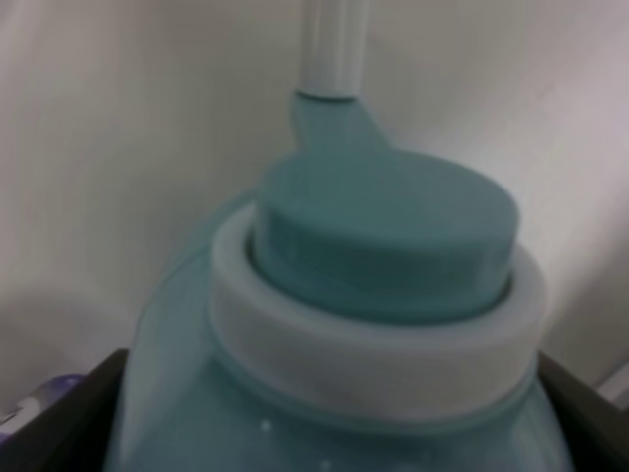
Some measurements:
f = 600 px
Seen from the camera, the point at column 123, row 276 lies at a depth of 21 centimetres.
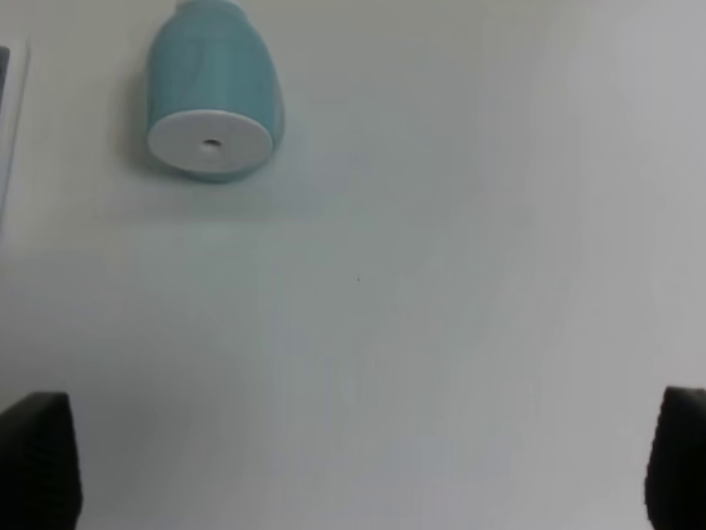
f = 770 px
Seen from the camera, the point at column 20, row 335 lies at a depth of 39 centimetres.
